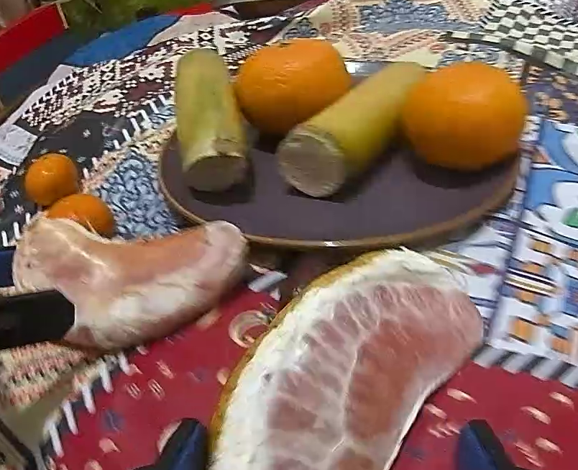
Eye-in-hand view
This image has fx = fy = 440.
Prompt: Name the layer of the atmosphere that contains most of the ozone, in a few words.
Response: The stratosphere

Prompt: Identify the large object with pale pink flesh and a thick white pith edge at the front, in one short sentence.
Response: It is a wedge of citrus fruit, likely pomelo.

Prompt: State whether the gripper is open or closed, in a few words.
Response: It looks open.

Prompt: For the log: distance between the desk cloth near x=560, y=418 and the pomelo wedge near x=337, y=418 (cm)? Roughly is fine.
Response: Straight line: 7 centimeters.

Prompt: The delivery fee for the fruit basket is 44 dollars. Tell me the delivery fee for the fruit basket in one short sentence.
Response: The delivery fee is 44 dollars.

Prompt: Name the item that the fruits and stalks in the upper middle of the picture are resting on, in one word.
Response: Plate

